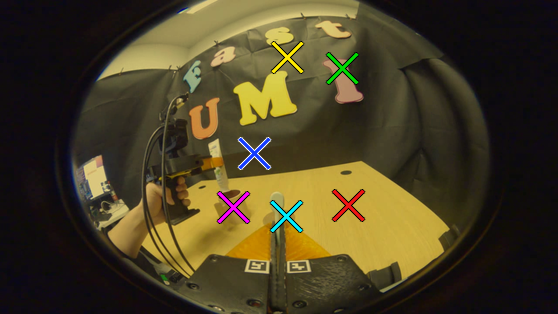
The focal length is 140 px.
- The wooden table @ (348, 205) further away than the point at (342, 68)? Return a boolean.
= False
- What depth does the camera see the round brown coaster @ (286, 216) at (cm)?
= 35.9
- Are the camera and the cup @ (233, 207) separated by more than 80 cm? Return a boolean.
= False
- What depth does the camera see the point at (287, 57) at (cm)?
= 63.6
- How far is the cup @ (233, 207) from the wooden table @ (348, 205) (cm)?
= 31.3
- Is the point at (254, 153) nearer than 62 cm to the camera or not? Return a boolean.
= False
